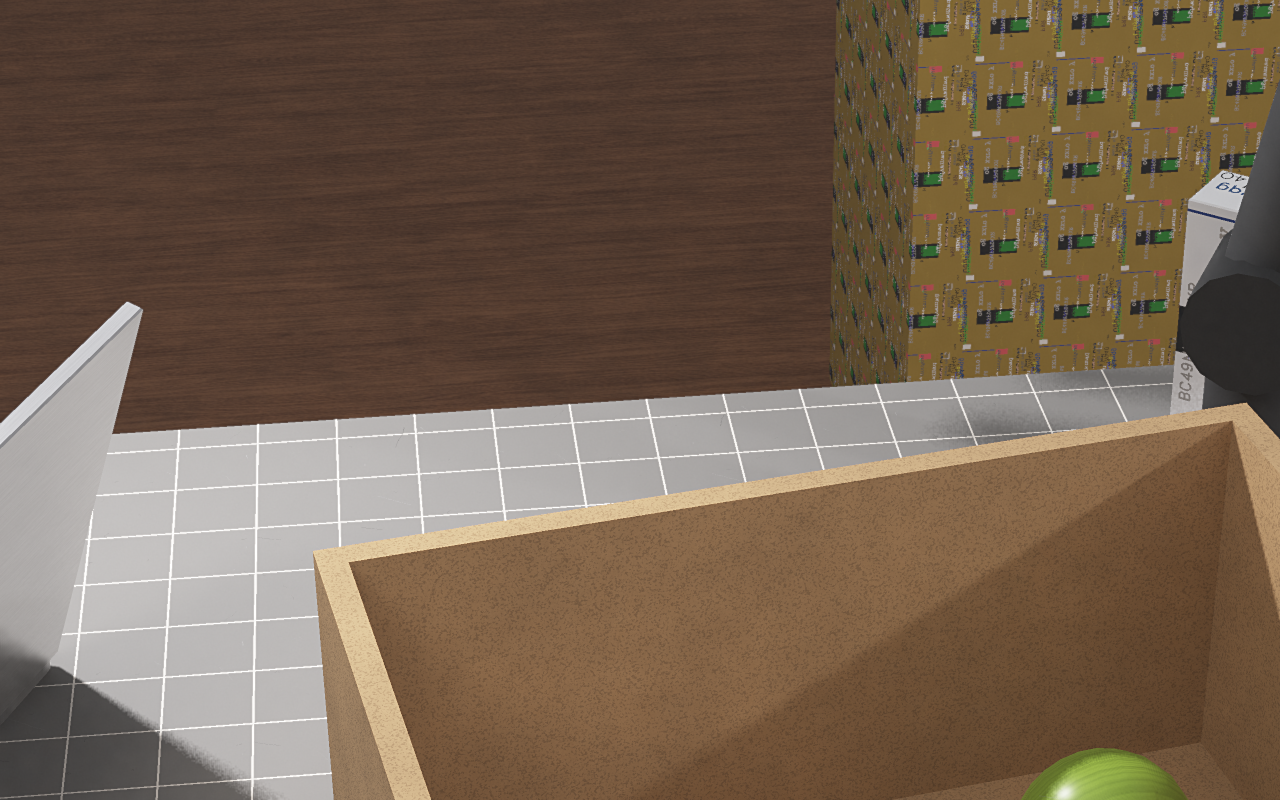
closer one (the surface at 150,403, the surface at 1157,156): the surface at 1157,156
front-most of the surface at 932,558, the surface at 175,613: the surface at 932,558
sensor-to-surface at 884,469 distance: 1.21 metres
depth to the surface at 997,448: 1.22 metres
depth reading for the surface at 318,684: 1.38 metres
